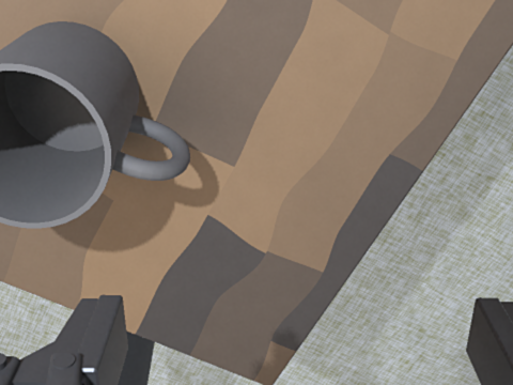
Forward distance along the tool axis, fingertips to the mug at 43,129? Answer in inches. Tell me briefly. -> Approximately 8.9 inches.
Looking at the wrist feed, should the fingers be moved up or down to point at the spot at pixel 383,30? Tell me briefly. -> Up, in its own frame.
whats the distance gripper tips -> the spot at pixel 451,94
Answer in inches. Tell me briefly. -> Approximately 10.4 inches.
How far ahead of the fingertips is the spot at pixel 383,30, measured along the gripper's pointing direction? Answer in inches. Tell me briefly. -> Estimated 9.4 inches.
Is the target, the mug at 43,129, left or right of where the fingers are? Tell me briefly. -> left
How far forward along the gripper's pointing direction does the spot at pixel 254,182 sit relative to the gripper's fingertips? Answer in inches. Tell me briefly. -> 9.3 inches or so.
Is the spot at pixel 383,30 leftward or rightward of the gripper? Answer in a sentence. -> Pretty sure it's right.
Align with the spot at pixel 254,182: left or right? Answer in a sentence. -> Pretty sure it's left.
